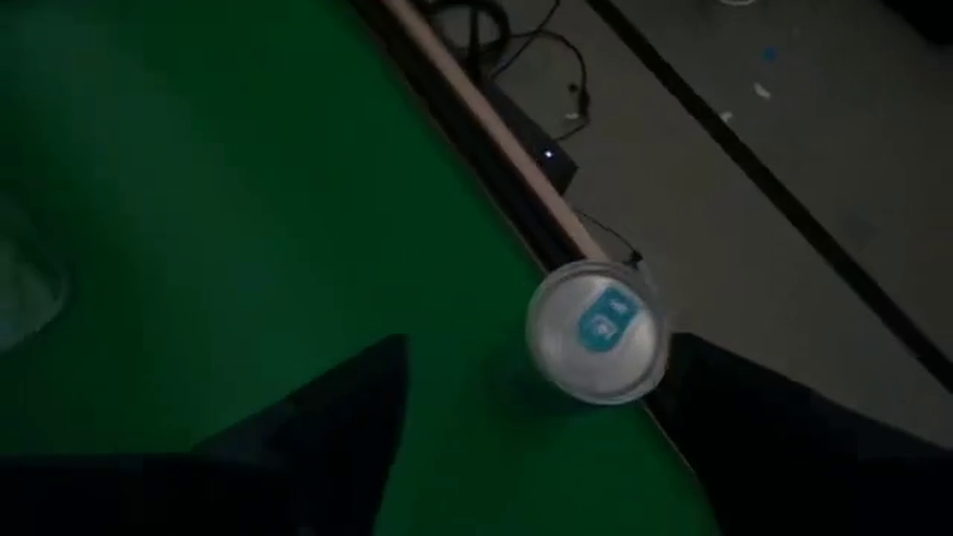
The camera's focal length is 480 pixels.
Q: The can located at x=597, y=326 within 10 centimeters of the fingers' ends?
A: yes
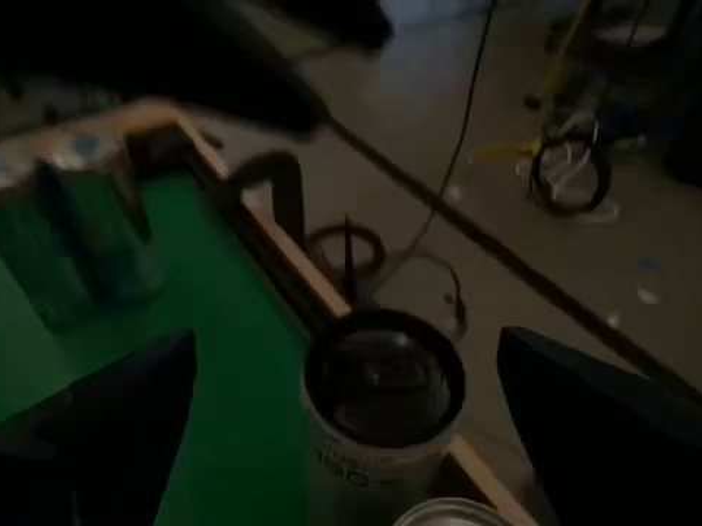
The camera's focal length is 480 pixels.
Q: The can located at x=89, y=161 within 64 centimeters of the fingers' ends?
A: yes
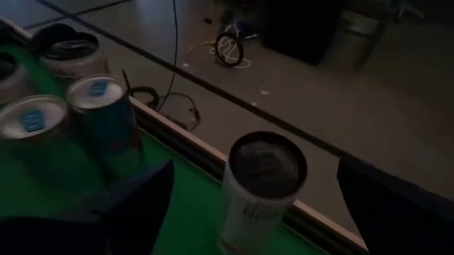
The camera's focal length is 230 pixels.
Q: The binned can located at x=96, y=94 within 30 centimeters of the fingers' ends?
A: yes
